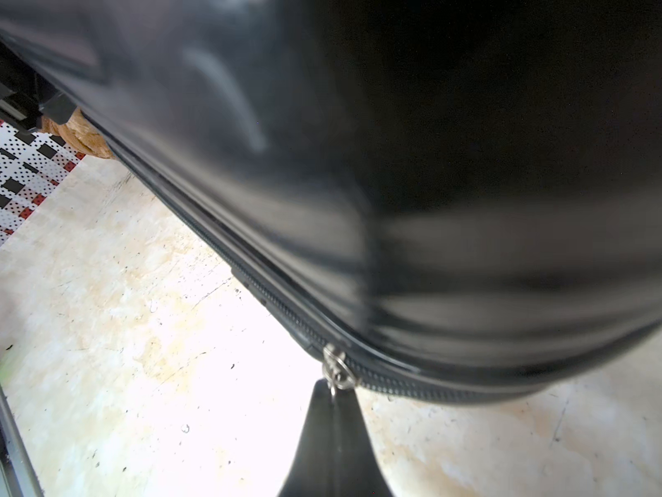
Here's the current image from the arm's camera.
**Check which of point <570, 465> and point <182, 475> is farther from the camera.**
Between point <570, 465> and point <182, 475>, the more distant from the lens is point <182, 475>.

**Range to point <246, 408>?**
The depth of point <246, 408> is 21.3 cm.

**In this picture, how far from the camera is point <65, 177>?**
The distance from the camera to point <65, 177> comes out to 53.0 cm.

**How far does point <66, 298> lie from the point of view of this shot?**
Point <66, 298> is at a depth of 35.1 cm.

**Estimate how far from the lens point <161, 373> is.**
The range from the camera to point <161, 373> is 25.2 cm.

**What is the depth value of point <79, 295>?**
Relative to the camera, point <79, 295> sits at a depth of 34.5 cm.

